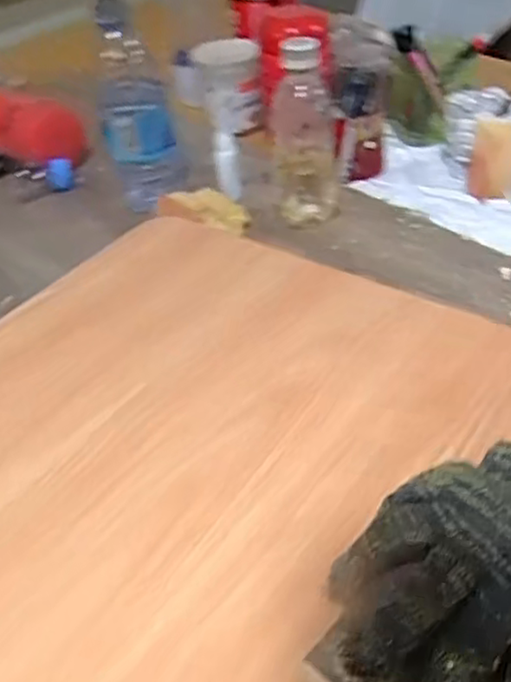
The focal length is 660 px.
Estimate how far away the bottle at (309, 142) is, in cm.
63.1
